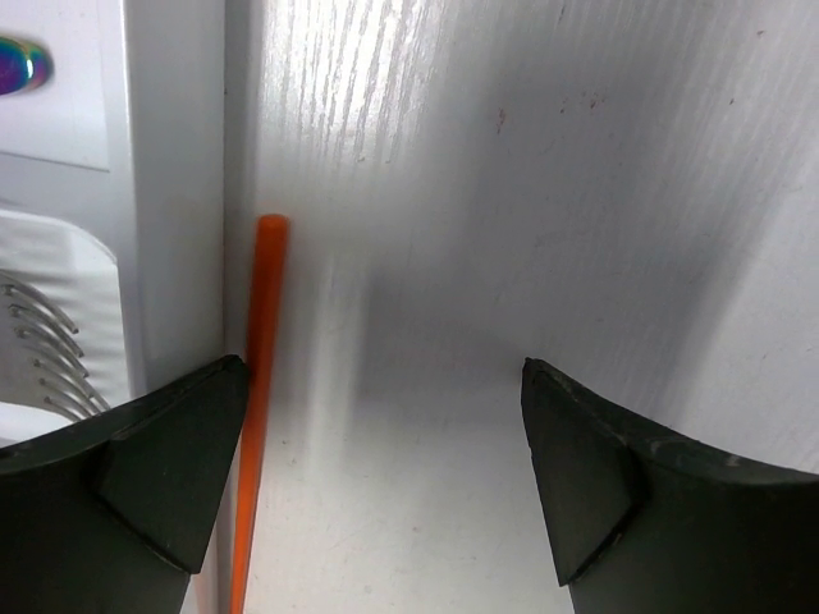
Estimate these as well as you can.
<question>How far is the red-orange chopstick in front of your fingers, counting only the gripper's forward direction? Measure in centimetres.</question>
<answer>About 1.8 cm along the axis.</answer>
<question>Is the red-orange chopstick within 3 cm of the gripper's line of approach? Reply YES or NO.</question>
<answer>NO</answer>
